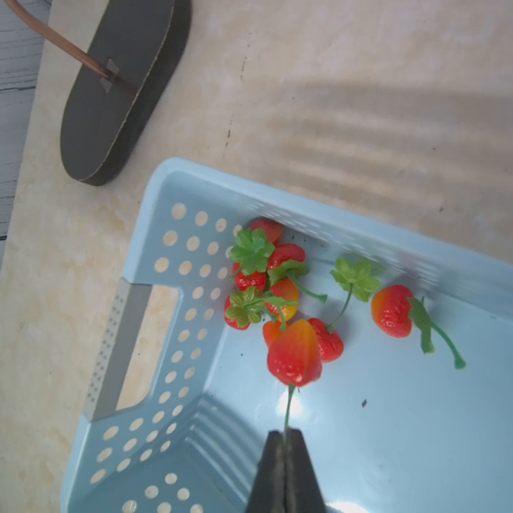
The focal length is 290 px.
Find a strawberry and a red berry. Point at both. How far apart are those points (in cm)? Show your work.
Strawberry: pixel (270, 228), depth ≈ 18.1 cm
Red berry: pixel (390, 302), depth ≈ 14.9 cm
Offset across the image ≈ 7.5 cm
Depth offset = 18.1 − 14.9 = 3.2 cm
Distance = √(offset across the image² + depth offset²) = √(7.5² + 3.2²) = 8.2 cm
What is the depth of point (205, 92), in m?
0.25
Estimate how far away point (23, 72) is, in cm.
42.4
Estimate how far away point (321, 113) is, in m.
0.19
